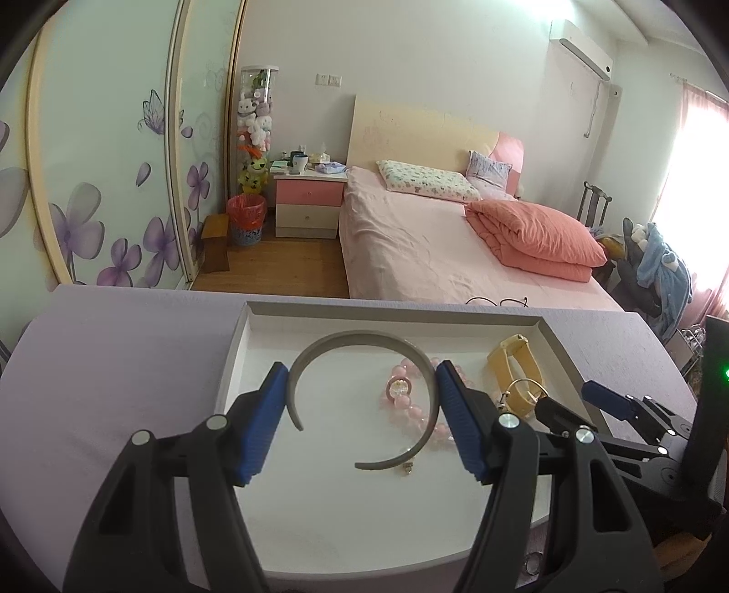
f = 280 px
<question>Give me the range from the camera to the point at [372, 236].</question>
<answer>Around 115.3 cm</answer>
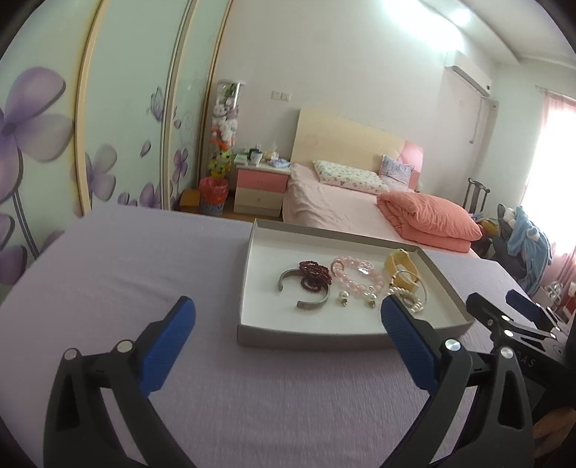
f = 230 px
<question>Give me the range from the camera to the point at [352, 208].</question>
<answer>Around 147.9 cm</answer>
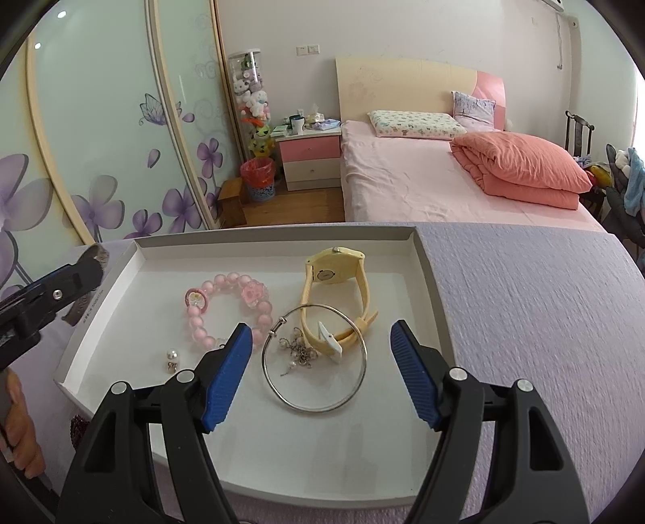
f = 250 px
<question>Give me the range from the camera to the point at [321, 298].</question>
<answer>Around 20.2 cm</answer>
